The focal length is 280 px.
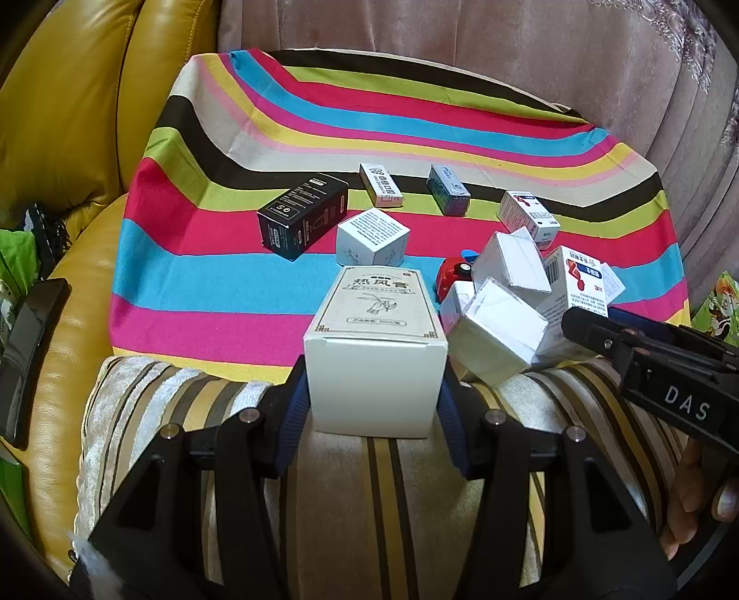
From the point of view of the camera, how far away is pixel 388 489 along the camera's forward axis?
0.297ft

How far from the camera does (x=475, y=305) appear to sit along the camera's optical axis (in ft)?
0.43

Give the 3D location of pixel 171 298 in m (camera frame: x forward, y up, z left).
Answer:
(0.193, -0.009, 0.168)

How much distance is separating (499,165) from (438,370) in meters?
0.47

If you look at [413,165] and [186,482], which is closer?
[186,482]

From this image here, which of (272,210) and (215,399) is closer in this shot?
(215,399)

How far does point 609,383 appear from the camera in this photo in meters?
0.13

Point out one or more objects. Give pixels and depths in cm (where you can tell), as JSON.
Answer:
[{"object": "striped cushion", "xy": [351, 508], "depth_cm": 8.3}, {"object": "yellow leather armrest", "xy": [60, 120]}, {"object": "striped cloth", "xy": [324, 125], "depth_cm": 43.2}, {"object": "red toy", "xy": [453, 275], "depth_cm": 20.5}, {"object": "black box", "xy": [303, 215], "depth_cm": 21.7}, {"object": "dark phone", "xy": [28, 351]}]

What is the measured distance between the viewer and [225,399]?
0.11 meters

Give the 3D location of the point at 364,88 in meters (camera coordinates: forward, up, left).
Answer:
(0.479, 0.407, 0.019)

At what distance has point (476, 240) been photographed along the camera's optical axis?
0.28 m

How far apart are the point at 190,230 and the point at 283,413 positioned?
24.4 cm

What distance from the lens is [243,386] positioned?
127mm

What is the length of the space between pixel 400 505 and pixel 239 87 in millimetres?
485

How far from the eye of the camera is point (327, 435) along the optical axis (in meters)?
0.11

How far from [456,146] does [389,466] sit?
517 millimetres

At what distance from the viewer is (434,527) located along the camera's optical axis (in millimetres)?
77
